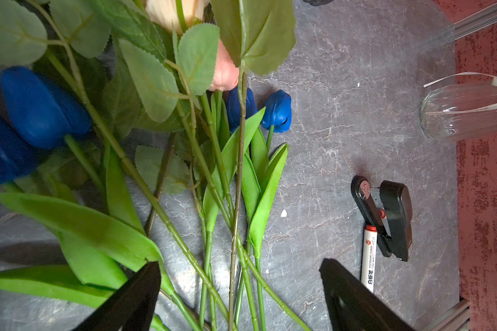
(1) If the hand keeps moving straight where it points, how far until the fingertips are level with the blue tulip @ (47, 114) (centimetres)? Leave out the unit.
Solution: 3.8
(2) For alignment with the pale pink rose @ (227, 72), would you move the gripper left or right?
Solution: left
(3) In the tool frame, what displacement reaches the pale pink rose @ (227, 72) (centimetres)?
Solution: 1.2 to the left, 8.1 up, 11.8 forward
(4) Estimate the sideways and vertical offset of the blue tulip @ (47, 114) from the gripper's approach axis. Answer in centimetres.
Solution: 10.4 to the left, 6.5 up
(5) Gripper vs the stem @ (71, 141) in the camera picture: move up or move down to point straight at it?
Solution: up
